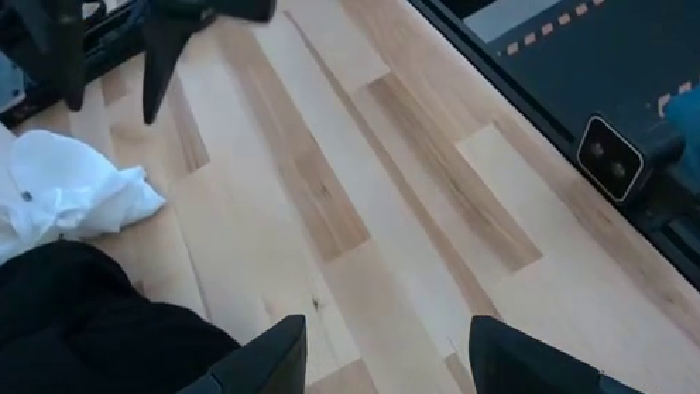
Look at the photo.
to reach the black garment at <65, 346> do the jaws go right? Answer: no
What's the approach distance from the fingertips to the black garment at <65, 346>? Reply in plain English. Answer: Only counting the approach direction, the black garment at <65, 346> is forward of the fingertip plane by 0.122 metres.
